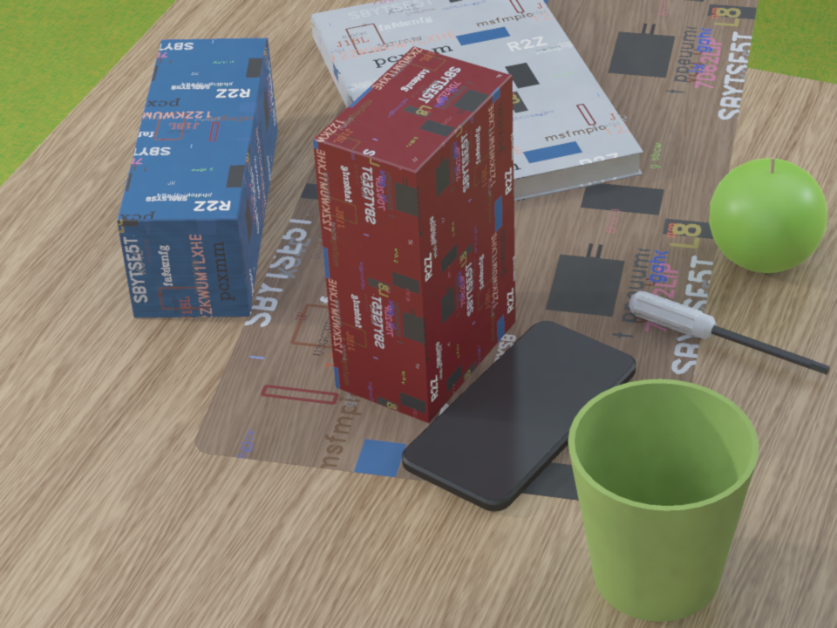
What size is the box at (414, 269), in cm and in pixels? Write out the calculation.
Actual size ≈ 20.5 cm
Edge pixels: (412, 47), (417, 418)
Size in the image = √((417 - 412)² + (418 - 47)²) = 371 px
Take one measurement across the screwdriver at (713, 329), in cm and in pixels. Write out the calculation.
Actual size ≈ 12.3 cm
Edge pixels: (630, 300), (828, 371)
Size in the image = √((828 - 630)² + (371 - 300)²) = 210 px
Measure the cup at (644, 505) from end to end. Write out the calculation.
Actual size ≈ 11.8 cm
Edge pixels: (613, 606), (683, 381)
Size in the image = √((683 - 613)² + (606 - 381)²) = 236 px
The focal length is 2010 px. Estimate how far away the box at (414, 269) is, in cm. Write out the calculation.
Depth = focal length · actual size / size in the image = 2010 · 20.5 / 371 = 111.1 cm
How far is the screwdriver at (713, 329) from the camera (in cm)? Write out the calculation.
Depth = focal length · actual size / size in the image = 2010 · 12.3 / 210 = 117.7 cm
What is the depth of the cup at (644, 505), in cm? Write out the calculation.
Depth = focal length · actual size / size in the image = 2010 · 11.8 / 236 = 100.5 cm
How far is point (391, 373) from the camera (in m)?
1.11
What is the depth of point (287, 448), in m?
1.11
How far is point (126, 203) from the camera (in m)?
1.17
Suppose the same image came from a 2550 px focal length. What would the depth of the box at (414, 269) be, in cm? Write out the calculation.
Depth = focal length · actual size / size in the image = 2550 · 20.5 / 371 = 140.9 cm
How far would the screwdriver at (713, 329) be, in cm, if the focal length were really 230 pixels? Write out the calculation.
Depth = focal length · actual size / size in the image = 230 · 12.3 / 210 = 13.5 cm
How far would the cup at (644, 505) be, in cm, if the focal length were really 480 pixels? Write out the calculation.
Depth = focal length · actual size / size in the image = 480 · 11.8 / 236 = 24.0 cm
